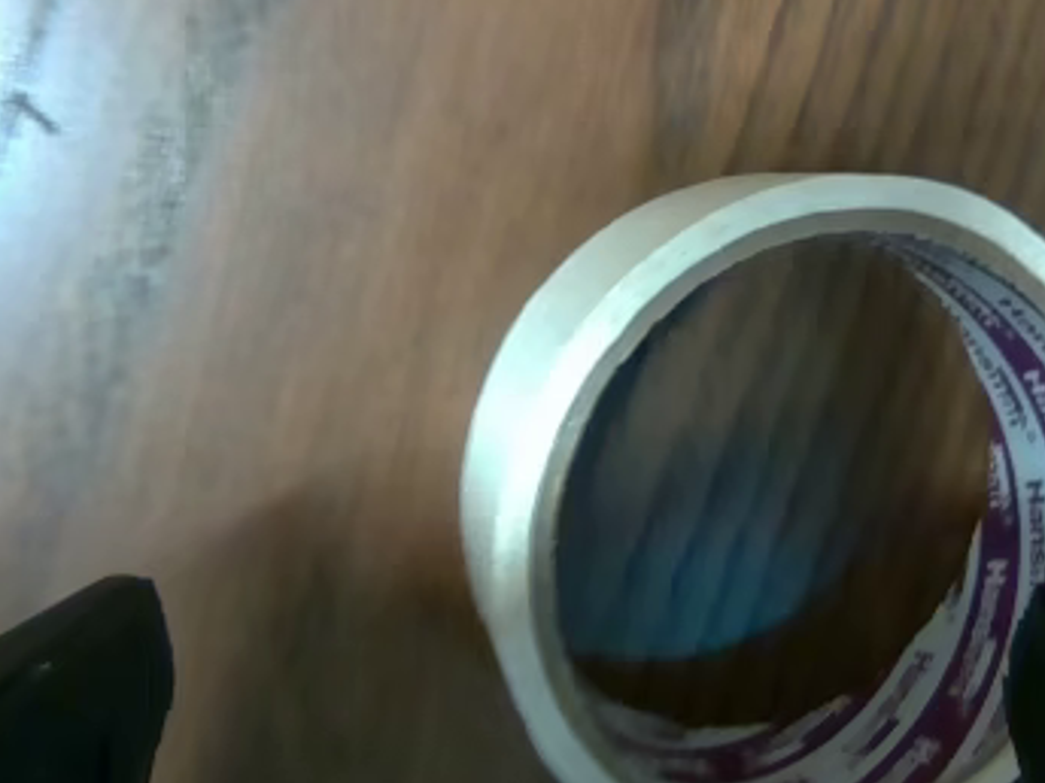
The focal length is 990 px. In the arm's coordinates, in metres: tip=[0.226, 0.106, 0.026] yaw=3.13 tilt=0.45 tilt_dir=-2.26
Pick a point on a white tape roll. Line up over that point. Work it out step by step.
White tape roll: pixel (894, 760)
Where the gripper would land: (524, 561)
Gap right in the image ≈ 0.055 m
Gap up in the image ≈ -0.036 m
Image right, in the arm's axes = (cos(yaw), sin(yaw)) = (cos(3.13), sin(3.13)) = (-1.000, 0.012)
Image up, in the arm's axes = (-sin(yaw), cos(yaw)) = (-0.012, -1.000)
Move = gap right × image right + gap up × image up = 0.055 × (-1.000, 0.012) + (-0.036) × (-0.012, -1.000) = (-0.055, 0.037) m
Target = tip + move = (0.226, 0.106) + (-0.055, 0.037) = (0.171, 0.143) m
Distance to move = √((-0.055)² + 0.037²) = 0.066 m
Already lined up (within 0.02 m)? 0.066 ≥ 0.02, so no
